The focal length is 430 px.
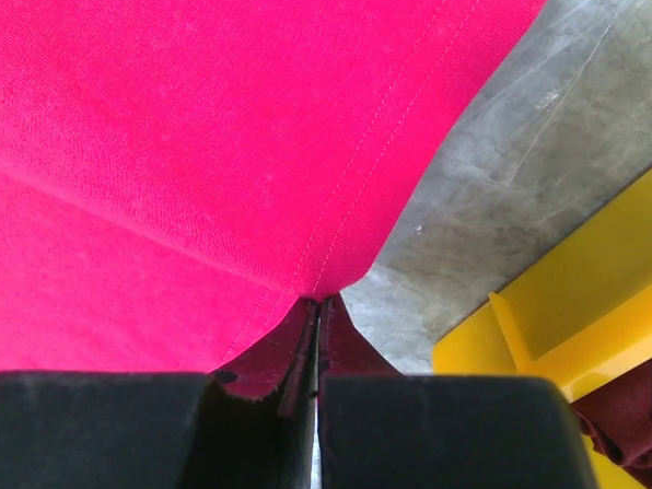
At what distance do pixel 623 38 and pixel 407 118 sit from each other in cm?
6.8

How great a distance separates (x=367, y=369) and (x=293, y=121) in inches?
3.38

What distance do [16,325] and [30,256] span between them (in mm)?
47

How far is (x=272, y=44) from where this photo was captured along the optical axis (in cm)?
12.3

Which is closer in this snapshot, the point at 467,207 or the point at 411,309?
the point at 467,207

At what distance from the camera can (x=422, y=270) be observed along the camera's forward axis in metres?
0.18

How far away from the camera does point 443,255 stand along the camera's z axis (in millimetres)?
174

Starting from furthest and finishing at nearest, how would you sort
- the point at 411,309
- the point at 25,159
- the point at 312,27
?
the point at 411,309 → the point at 25,159 → the point at 312,27

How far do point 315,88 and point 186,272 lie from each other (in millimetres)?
96

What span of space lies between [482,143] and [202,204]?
99 mm

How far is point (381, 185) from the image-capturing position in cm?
14.8

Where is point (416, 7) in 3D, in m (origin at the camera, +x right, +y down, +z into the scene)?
(0.025, -0.066, 0.117)

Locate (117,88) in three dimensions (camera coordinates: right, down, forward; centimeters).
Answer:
(-6.4, -4.8, 13.2)

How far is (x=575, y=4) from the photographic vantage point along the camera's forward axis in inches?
4.74

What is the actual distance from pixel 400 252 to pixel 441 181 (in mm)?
34

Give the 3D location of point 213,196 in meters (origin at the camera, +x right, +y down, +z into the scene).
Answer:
(-0.039, -0.017, 0.150)

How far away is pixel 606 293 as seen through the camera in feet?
0.43

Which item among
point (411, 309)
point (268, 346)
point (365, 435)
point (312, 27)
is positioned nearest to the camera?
point (365, 435)

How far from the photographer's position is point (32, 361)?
0.22 meters

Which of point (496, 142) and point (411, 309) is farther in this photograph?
point (411, 309)

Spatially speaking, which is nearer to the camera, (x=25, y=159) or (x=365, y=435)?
(x=365, y=435)

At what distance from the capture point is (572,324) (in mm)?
136

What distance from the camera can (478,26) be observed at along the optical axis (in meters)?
0.12
